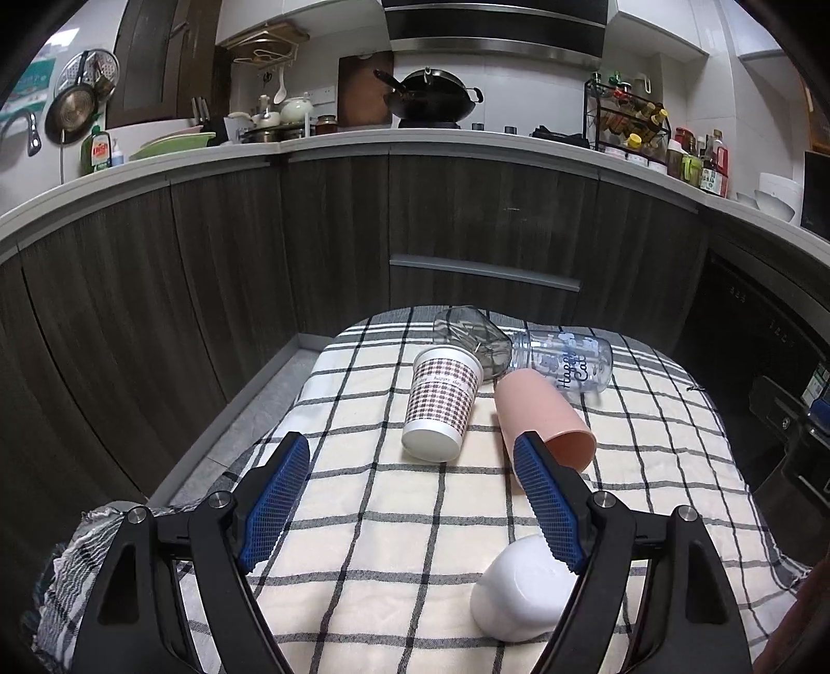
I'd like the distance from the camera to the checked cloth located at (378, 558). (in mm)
195 millimeters
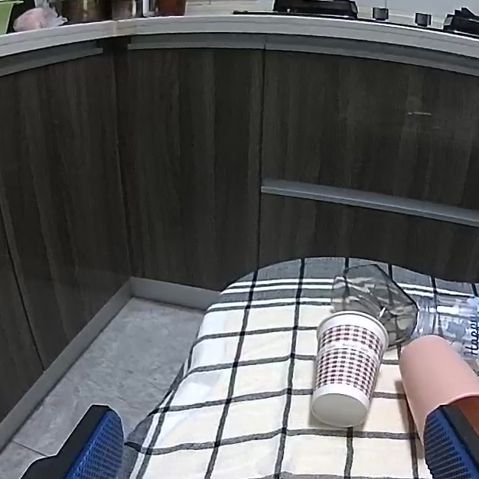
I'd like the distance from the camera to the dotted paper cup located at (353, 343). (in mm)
422 millimeters
